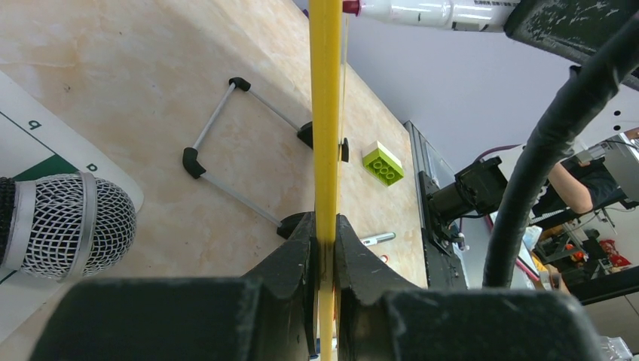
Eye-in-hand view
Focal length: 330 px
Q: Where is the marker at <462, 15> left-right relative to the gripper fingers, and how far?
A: right: 43 millimetres
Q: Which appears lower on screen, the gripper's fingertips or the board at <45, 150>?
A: the gripper's fingertips
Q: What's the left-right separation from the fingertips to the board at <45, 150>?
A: left: 162 millimetres
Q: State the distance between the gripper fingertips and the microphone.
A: about 109 millimetres
